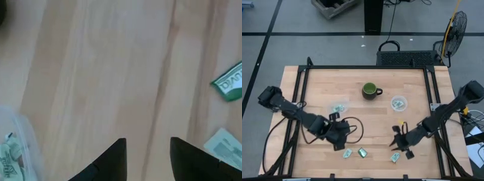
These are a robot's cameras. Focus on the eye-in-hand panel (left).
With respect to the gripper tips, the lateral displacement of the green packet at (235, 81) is 0.13 m right.
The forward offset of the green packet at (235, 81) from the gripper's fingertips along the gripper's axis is 0.15 m.
